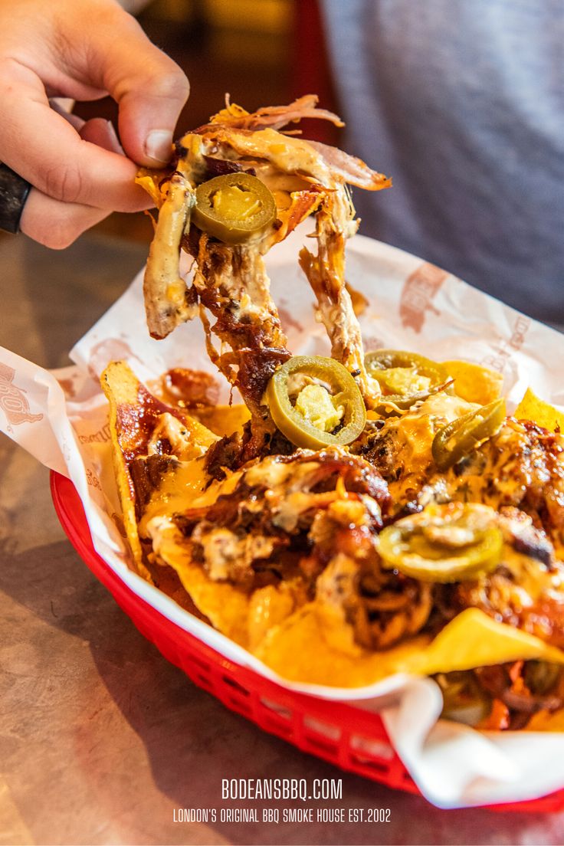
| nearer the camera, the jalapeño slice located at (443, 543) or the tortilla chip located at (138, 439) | The jalapeño slice. |
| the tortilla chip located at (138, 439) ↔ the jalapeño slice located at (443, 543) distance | 11.0 cm. |
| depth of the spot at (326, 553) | 28.2 cm. |
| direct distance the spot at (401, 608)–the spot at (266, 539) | 3.7 cm. |
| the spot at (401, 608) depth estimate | 27.4 cm. |
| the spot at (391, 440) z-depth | 32.4 cm. |
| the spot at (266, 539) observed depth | 28.9 cm. |
